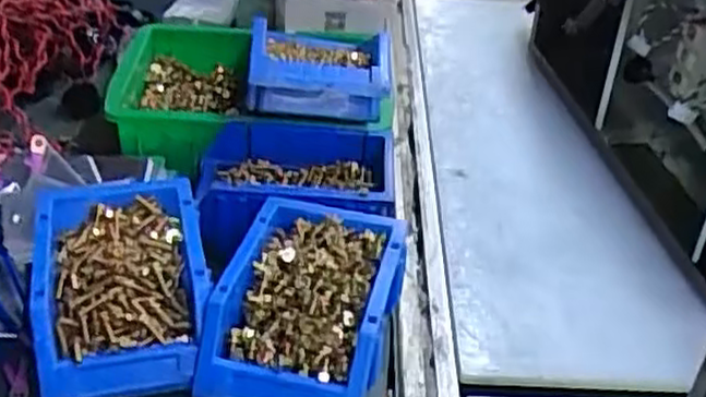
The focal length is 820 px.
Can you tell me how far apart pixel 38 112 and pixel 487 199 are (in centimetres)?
42.0

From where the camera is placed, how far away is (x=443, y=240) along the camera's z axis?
70.9 cm

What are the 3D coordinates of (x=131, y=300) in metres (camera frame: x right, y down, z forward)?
(-0.140, 0.064, 0.526)

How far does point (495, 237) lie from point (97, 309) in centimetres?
34.3

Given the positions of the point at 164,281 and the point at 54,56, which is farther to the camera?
the point at 54,56

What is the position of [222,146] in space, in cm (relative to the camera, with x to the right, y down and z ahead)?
(-10.7, -4.3, 67.9)

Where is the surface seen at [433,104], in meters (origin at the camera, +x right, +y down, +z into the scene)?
(0.087, -0.102, 0.883)

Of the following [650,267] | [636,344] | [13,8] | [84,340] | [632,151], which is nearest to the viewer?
[84,340]

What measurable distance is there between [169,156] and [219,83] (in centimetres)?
13.1

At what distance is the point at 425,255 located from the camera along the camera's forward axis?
0.70 m

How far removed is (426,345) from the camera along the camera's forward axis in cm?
62.0

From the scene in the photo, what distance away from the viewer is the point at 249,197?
0.60 m

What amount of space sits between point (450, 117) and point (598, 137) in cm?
15.4

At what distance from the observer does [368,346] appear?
50.5 cm

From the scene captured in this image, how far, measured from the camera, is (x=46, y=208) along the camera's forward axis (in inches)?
22.58

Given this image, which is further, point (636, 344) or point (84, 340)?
point (636, 344)

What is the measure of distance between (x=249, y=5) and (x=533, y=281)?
1.394 ft

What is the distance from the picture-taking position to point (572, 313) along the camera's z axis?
25.34 inches

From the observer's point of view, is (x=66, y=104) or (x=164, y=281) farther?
(x=66, y=104)

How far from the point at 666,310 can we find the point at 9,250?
0.49 meters

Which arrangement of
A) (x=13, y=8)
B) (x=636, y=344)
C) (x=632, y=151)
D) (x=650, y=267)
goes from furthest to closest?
(x=632, y=151), (x=13, y=8), (x=650, y=267), (x=636, y=344)

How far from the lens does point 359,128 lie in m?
0.70

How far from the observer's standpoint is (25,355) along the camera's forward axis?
0.56 meters
